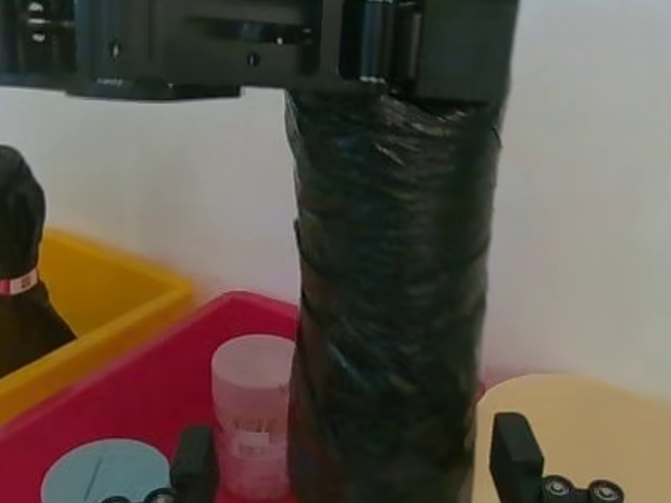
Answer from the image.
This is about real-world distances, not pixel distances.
Euclidean point (248, 428)–point (583, 172) = 20.9cm
range to point (107, 328) = 38.4cm
estimated 3D distance, point (12, 363) to point (69, 420) = 9.7cm
point (512, 206) camera distance = 34.4cm
depth of point (69, 420) = 32.5cm
depth reading for point (583, 172) = 32.3cm
more distant: point (12, 363) or point (248, 428) = Point (12, 363)
